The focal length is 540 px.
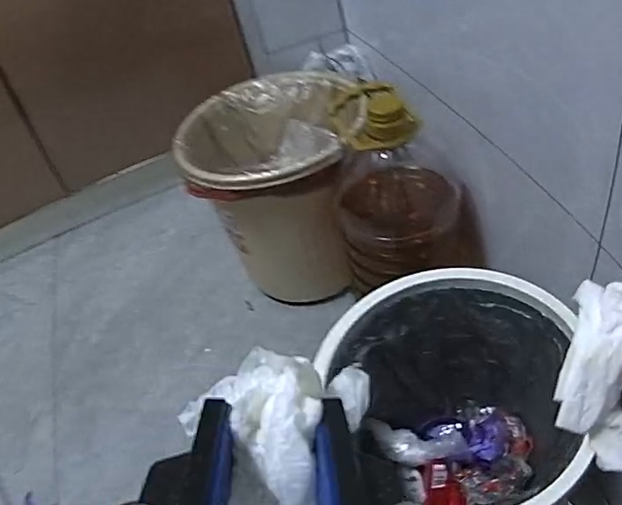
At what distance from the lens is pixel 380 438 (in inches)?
20.34

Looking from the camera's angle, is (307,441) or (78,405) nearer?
(307,441)

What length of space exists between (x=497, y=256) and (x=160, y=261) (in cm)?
61.8

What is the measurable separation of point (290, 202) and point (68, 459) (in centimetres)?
50.6

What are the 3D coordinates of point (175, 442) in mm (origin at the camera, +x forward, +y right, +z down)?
(712, -189, 267)

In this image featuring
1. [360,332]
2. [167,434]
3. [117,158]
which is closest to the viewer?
[360,332]

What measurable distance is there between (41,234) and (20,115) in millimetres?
296

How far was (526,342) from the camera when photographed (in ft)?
1.57

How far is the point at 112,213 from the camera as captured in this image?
112.8cm

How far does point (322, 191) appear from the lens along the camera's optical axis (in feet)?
2.18

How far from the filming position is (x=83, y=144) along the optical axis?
1001 millimetres

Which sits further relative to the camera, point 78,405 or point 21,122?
point 21,122

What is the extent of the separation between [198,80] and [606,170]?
81.3cm

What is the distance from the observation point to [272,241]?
0.73 m

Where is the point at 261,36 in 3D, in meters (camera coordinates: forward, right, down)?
(0.827, -0.077, -0.352)

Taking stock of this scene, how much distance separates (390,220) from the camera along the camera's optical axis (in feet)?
2.03

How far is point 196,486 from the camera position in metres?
0.08

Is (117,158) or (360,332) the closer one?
(360,332)

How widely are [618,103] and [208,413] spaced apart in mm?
368

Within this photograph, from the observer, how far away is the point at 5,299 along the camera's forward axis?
100.5cm

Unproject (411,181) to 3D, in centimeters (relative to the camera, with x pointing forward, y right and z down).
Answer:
(65.3, 12.4, -8.7)

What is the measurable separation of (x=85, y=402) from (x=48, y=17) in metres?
0.67

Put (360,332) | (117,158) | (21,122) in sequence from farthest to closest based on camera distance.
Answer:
(117,158) → (21,122) → (360,332)
